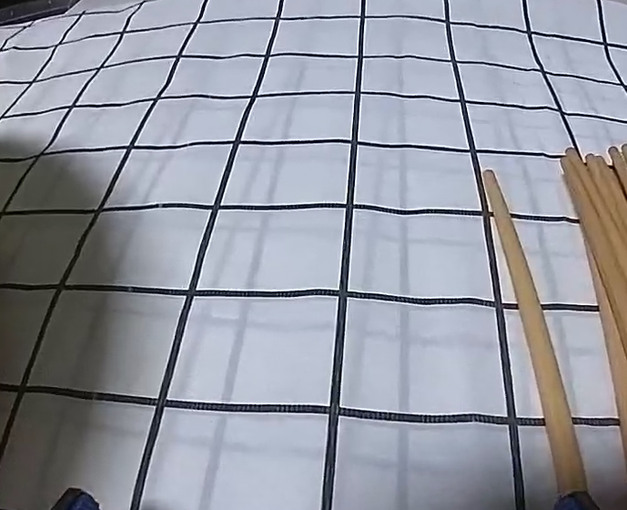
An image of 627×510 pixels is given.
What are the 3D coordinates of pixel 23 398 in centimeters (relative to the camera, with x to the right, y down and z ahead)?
(-8.6, 4.0, 14.5)

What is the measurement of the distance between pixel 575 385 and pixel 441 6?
0.23 meters

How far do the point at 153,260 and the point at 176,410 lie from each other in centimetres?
5.8

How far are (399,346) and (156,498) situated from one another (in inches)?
3.01

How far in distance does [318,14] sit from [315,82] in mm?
69

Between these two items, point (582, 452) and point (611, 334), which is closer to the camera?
point (582, 452)

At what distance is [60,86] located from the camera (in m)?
0.28

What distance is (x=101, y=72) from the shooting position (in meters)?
0.28

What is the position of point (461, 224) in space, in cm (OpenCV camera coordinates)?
(5.0, -1.1, 18.4)

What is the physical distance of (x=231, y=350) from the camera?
0.15 m

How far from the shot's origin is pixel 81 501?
0.304 ft

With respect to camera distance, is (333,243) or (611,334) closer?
(611,334)

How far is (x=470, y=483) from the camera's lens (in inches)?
4.81

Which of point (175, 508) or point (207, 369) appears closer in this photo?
point (175, 508)

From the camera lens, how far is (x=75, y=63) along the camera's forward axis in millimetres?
293

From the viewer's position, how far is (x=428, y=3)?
0.29 metres

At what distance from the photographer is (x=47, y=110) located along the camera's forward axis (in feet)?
0.85
